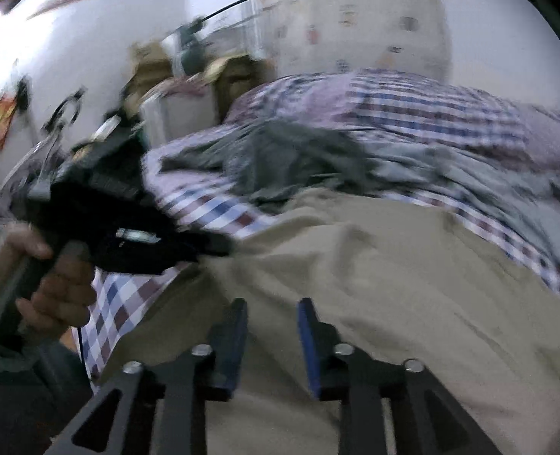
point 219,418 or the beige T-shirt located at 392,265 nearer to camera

The closer one is point 219,418.

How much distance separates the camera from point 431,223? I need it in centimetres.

About 26.8 centimetres.

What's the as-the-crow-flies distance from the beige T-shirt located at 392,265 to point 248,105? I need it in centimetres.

About 100.5 centimetres apart.

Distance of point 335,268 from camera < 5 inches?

no

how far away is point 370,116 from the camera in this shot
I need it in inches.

Looks like 28.2 inches.

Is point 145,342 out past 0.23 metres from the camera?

no

